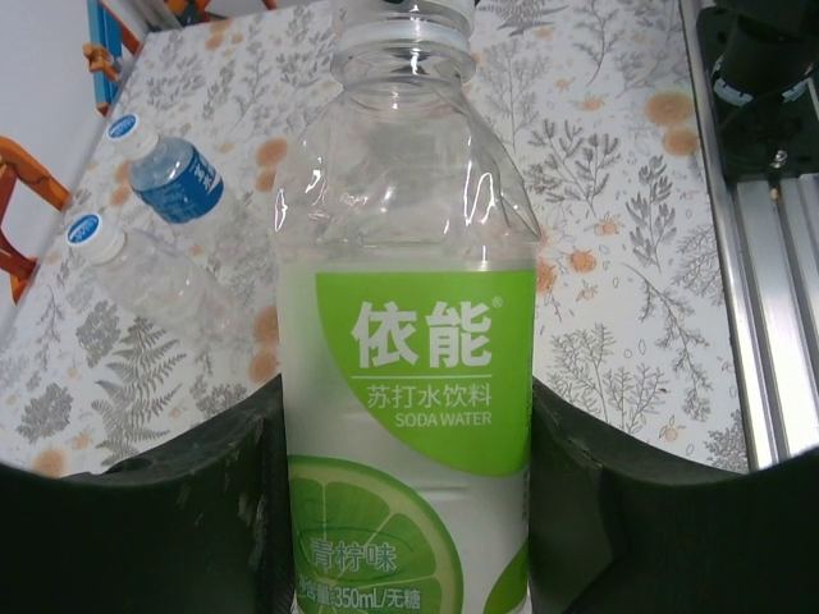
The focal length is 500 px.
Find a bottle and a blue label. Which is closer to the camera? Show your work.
Bottle: at (405, 236), depth ≈ 9.5 cm
Blue label: at (181, 201), depth ≈ 42.5 cm
Comparison: 9.5 < 42.5
Closer: bottle
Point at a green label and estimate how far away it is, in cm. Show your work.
Pixel: (430, 348)
Opposite edges: (343, 375), (530, 372)
Span in the image = √((530 − 343)² + (375 − 372)²) = 187 px
True span ≈ 3.8 cm
Distance = focal length × true span ÷ span in the image = 500 × 3.8 ÷ 187 = 10.2 cm
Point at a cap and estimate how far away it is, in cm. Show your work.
Pixel: (92, 237)
Opposite edges: (73, 222), (116, 254)
Span in the image = √((116 − 73)² + (254 − 222)²) = 54 px
True span ≈ 3.5 cm
Distance = focal length × true span ÷ span in the image = 500 × 3.5 ÷ 54 = 32.4 cm
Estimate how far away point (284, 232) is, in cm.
10.3
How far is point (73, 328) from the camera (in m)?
0.531
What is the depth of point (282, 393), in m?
0.111
